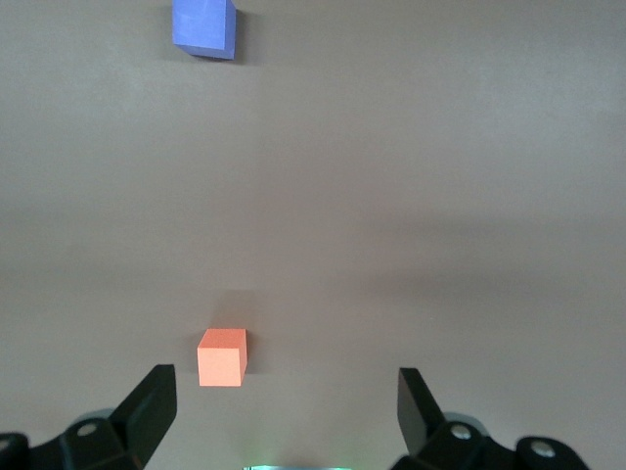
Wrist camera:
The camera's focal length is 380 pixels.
Toward the orange block at column 222, row 352, the blue block at column 202, row 23 must move in the image in this vertical direction: down.
For the orange block at column 222, row 352 to line up with the gripper, a person would need to move it in this view to the right.
In the image, the sideways direction away from the blue block at column 202, row 23 for the gripper is right.
